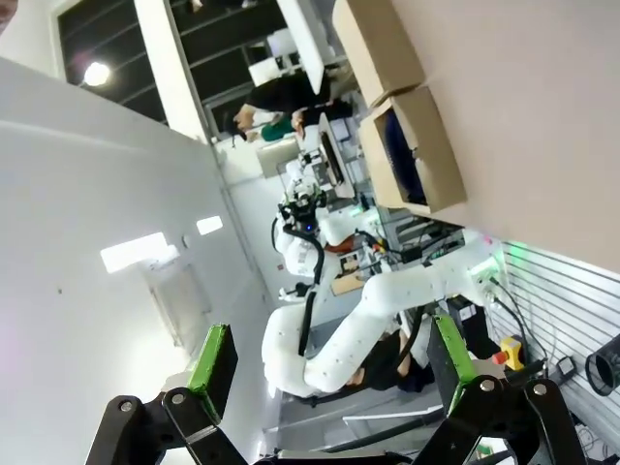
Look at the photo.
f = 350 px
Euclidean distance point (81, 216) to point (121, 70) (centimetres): 369
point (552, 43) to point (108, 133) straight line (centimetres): 351
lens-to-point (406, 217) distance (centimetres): 261
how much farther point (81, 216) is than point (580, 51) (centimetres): 199
